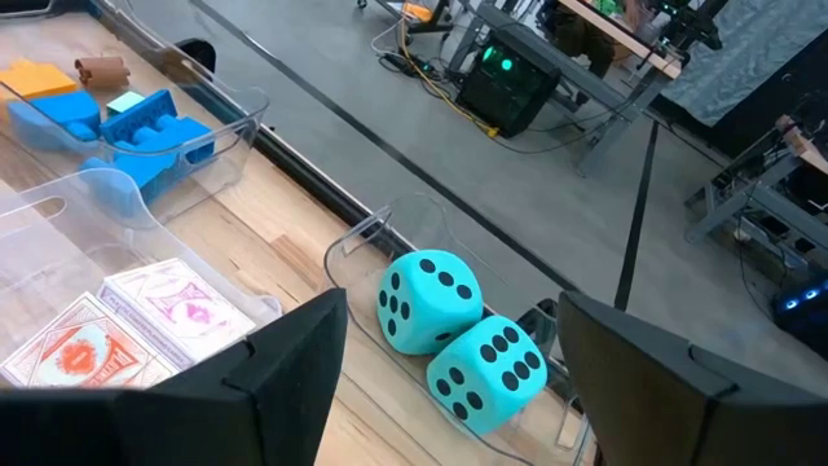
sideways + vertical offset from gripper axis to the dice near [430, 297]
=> It's 0.4 centimetres right and 13.3 centimetres down in the gripper's frame.
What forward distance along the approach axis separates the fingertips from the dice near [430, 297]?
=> Looks like 24.5 centimetres.
